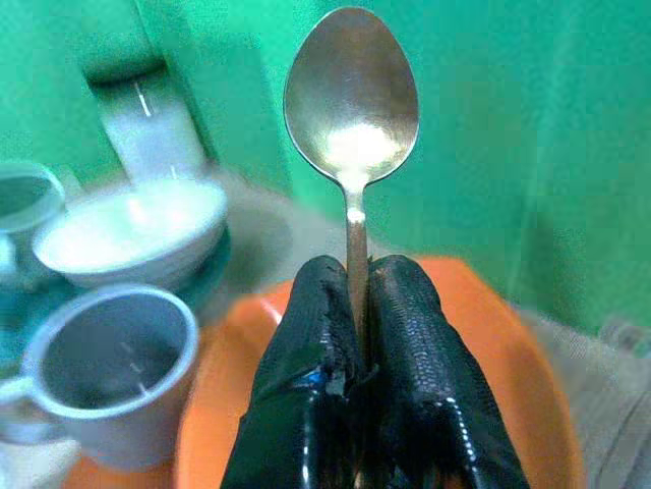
Q: camera to point (175, 220) distance pls
Give it in cm.
A: 38.9 cm.
Q: How far is the metal spoon at (351, 97) from me, looking through this camera in cm?
A: 12.8 cm.
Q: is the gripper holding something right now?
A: yes, it's holding a metal spoon by the handle.
Q: Compared to point (161, 321), how much farther from the lens is point (130, 145) in cm?
A: 23.3 cm.
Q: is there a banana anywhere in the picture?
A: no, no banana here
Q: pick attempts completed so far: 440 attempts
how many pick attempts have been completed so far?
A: 440 attempts have been completed so far.
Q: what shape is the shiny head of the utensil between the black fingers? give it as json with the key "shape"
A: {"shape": "oval"}
